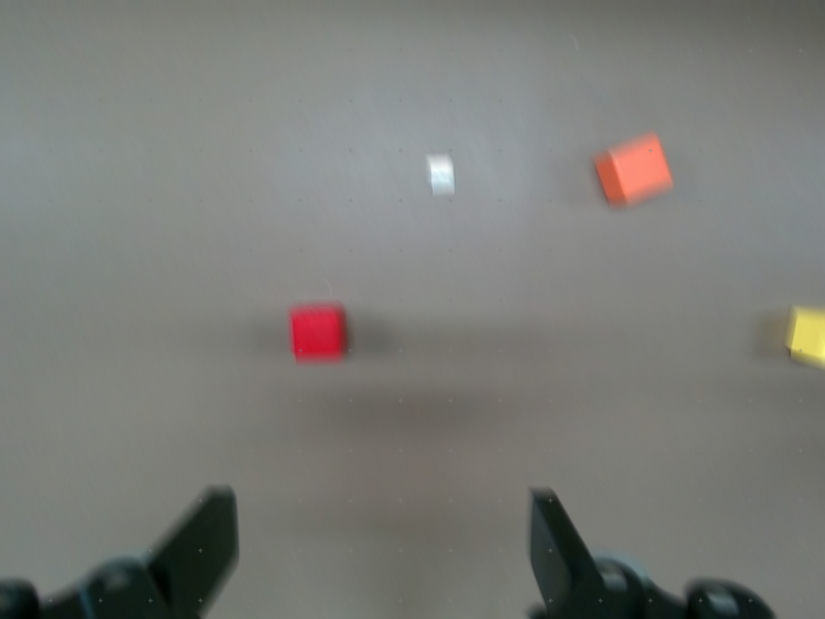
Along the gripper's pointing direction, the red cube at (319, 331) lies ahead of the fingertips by 35 cm.
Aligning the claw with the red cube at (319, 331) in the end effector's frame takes 9 cm to the left and 1 cm up.
